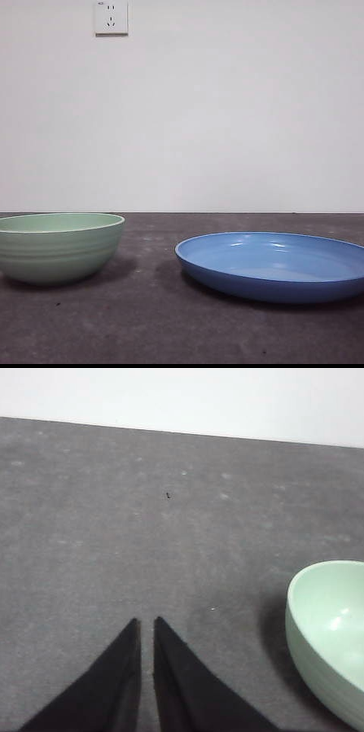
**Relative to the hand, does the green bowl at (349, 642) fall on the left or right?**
Right.

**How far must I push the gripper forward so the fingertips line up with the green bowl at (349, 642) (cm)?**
About 12.7 cm.

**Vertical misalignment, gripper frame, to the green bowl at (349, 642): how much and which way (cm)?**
Down by 9.6 cm.

